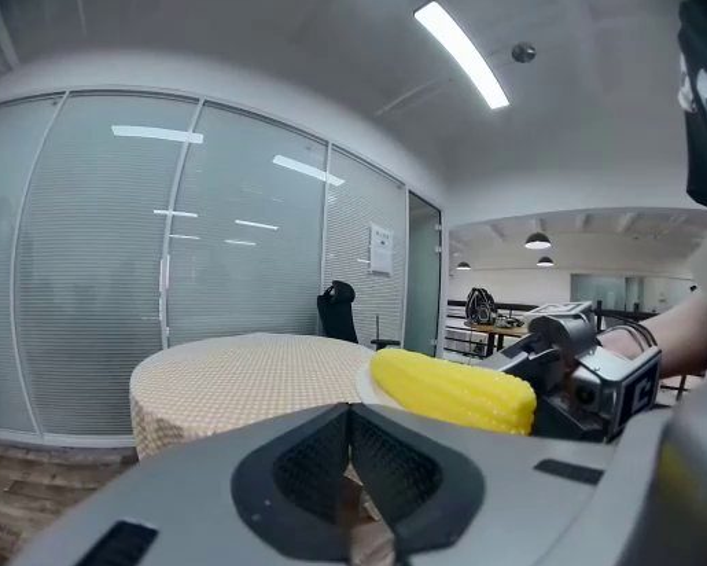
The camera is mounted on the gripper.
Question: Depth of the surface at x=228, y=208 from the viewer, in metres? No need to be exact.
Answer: The surface at x=228, y=208 sits about 1.16 meters away.

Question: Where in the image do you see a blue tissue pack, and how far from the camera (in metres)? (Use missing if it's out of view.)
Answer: missing

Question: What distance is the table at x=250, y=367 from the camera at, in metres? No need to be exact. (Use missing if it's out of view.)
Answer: 0.64 meters, roughly.

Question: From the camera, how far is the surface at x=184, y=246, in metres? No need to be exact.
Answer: It's roughly 1.00 meters from the lens.

